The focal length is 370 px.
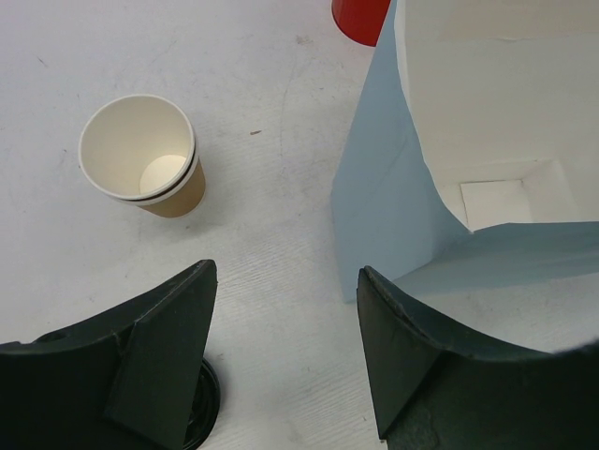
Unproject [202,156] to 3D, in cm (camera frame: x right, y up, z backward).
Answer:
(-10.1, 7.7, -39.0)

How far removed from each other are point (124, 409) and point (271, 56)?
0.418m

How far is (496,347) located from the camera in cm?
6.9

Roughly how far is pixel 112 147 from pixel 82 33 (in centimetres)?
21.4

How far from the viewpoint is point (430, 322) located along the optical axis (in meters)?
0.087

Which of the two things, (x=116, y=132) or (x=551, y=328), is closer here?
(x=116, y=132)

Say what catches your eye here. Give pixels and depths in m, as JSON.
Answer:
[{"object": "lidless paper cup", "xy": [140, 155], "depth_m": 0.346}, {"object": "red cup", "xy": [360, 14], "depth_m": 0.392}, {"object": "pale blue paper bag", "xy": [402, 178], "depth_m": 0.146}]

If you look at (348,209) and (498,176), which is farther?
(498,176)

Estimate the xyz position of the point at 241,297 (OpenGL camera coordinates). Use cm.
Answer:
(-5.5, -6.6, -35.6)

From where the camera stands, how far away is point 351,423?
332 mm

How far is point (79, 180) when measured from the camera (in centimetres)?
38.0

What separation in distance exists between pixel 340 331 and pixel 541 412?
1.048 feet

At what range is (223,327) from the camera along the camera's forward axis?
1.145ft

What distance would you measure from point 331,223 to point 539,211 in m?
0.218

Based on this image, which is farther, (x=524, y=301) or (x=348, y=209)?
(x=524, y=301)

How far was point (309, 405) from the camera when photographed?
1.098 ft

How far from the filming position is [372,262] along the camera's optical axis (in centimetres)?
21.8

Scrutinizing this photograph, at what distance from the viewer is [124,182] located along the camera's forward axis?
33.0cm
